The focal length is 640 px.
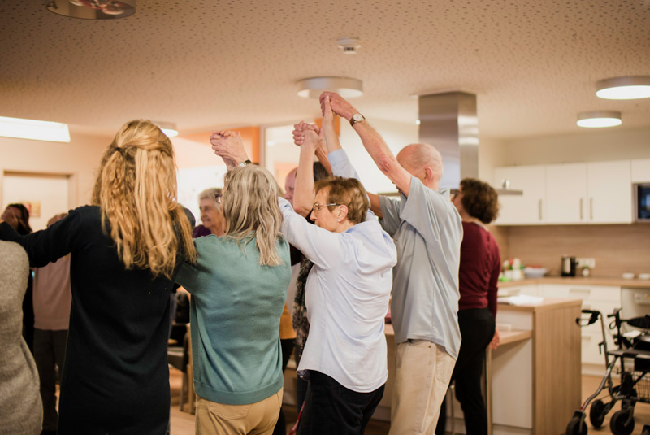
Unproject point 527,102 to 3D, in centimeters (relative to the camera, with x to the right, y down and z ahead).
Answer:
(169, -96, 536)

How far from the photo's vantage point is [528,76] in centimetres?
441

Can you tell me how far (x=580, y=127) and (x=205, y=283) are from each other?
617 cm

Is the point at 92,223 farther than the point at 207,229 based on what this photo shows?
No

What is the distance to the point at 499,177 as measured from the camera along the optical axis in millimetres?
7598

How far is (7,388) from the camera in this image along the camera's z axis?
153 centimetres

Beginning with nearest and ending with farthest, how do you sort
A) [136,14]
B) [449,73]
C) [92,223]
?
[92,223] → [136,14] → [449,73]

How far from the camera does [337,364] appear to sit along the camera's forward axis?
196 cm

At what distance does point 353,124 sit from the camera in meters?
2.52

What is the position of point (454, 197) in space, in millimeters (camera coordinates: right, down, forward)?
(754, -114, 3742)

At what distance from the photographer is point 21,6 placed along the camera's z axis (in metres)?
2.90

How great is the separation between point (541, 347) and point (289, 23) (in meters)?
2.52

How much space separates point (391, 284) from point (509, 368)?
229 cm

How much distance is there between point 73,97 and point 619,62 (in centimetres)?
398

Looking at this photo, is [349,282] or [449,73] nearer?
[349,282]

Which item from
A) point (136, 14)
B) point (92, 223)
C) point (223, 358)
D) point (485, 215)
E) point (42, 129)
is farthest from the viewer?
point (42, 129)

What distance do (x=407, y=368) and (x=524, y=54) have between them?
2.27 m

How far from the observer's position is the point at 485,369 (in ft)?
12.4

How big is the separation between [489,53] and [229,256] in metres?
2.59

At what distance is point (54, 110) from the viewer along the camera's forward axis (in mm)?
5570

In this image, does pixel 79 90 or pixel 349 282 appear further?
pixel 79 90

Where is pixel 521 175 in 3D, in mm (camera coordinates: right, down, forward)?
(2264, -488, 7418)

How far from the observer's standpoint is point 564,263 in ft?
24.1
